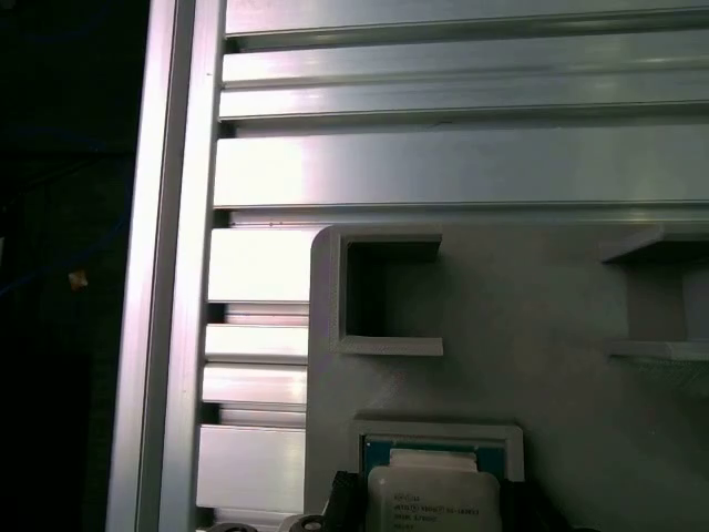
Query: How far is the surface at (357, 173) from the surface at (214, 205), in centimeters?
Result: about 5.8 cm
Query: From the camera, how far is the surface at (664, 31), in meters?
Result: about 0.173 m
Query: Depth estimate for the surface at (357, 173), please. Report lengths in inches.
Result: about 6.8 in
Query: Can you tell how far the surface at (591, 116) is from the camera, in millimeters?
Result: about 172 mm
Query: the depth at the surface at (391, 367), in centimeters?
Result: about 15.3 cm
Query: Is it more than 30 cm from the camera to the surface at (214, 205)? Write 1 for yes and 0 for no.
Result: 0
